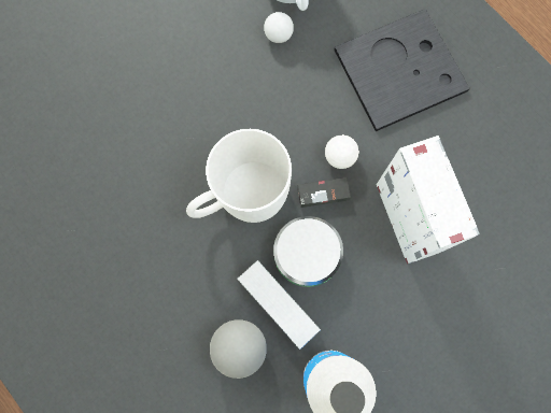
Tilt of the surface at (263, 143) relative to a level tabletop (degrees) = 88
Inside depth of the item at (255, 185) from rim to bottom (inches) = 4.1
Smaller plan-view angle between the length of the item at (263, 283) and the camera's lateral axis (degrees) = 48
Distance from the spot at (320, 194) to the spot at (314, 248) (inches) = 3.0
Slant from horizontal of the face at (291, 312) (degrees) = 0
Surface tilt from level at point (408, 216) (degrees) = 90
